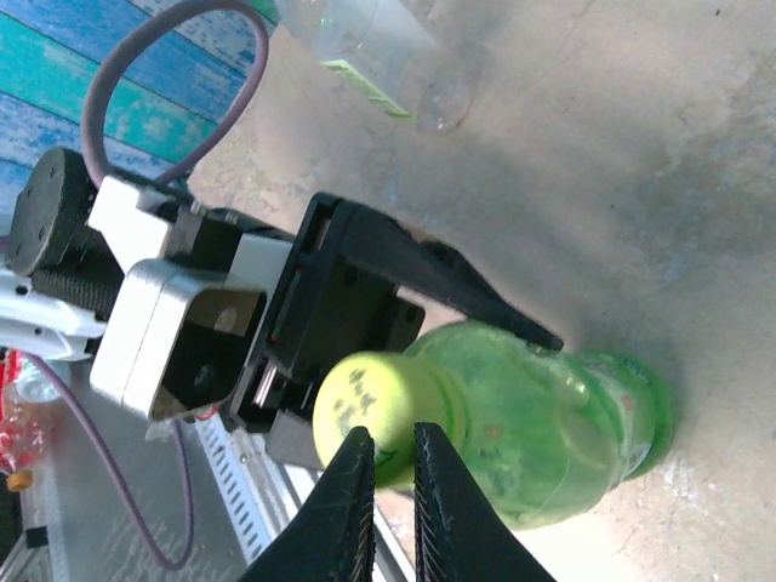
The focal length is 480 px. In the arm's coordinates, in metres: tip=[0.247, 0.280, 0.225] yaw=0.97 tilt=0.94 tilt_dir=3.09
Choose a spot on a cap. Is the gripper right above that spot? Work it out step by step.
Cap: at (365, 412)
Going straight down, the gripper lands at: (395, 450)
Error right in the picture: about -0.007 m
Error up in the picture: about 0.007 m
Picture right, in the arm's axes = (cos(yaw), sin(yaw)) = (cos(0.97), sin(0.97)) = (0.565, 0.825)
Picture up, in the arm's axes = (-sin(yaw), cos(yaw)) = (-0.825, 0.565)
Move = error right * picture right + error up * picture up = -0.007 * (0.565, 0.825) + 0.007 * (-0.825, 0.565) = (-0.010, -0.002) m
Goal = tip + move = (0.247, 0.280) + (-0.010, -0.002) = (0.237, 0.278) m
Length of the move = sqrt((-0.010)^2 + (-0.002)^2) = 0.010 m
Lined up (within 0.02 m)? 0.010 < 0.02, so yes
